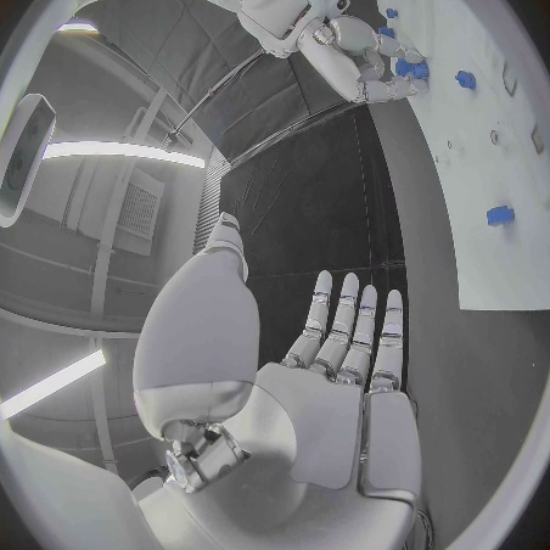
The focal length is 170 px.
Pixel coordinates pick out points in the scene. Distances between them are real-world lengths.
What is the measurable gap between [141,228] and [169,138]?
133.7cm

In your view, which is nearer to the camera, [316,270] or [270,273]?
[316,270]

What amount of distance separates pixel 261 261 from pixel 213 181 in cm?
93.8

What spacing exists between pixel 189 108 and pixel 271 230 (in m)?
0.962

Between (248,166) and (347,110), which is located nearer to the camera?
(347,110)

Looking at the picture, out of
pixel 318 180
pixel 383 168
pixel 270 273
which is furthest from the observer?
pixel 270 273

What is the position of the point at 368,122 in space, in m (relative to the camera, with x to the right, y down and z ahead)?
(0.505, -0.657, 0.666)

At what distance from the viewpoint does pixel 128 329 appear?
1.446m

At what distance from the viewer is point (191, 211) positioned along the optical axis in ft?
6.280

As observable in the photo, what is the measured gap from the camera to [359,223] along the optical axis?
28.01 inches

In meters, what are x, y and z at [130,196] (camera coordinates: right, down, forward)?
(-1.652, -0.716, 1.395)

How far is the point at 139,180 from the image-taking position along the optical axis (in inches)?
56.66

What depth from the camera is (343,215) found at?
75.7 centimetres

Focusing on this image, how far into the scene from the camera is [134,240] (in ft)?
5.077

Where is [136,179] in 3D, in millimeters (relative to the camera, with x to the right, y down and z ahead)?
(-1598, -882, 1405)

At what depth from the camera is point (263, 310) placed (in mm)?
1009

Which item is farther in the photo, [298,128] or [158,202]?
[158,202]

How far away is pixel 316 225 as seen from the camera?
83.8 centimetres

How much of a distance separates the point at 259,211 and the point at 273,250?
9.82 inches

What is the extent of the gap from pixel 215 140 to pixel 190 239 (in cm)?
105.8

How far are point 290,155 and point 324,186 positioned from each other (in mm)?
319

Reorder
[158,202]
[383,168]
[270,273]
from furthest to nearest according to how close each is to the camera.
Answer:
[158,202]
[270,273]
[383,168]

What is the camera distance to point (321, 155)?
0.830 meters
